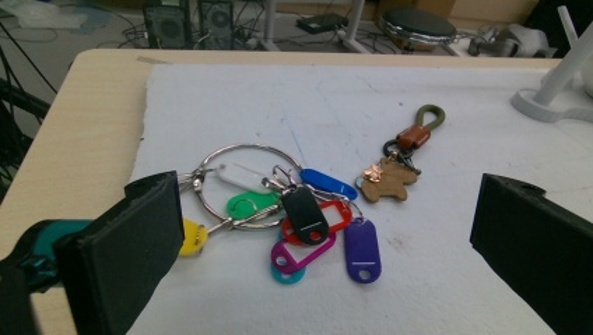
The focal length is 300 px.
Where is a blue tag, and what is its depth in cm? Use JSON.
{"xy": [361, 244], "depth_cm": 20.0}
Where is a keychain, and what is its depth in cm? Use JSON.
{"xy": [383, 177], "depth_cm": 25.2}
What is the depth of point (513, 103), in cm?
39.3
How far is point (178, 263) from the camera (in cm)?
18.0
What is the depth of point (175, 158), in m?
0.241
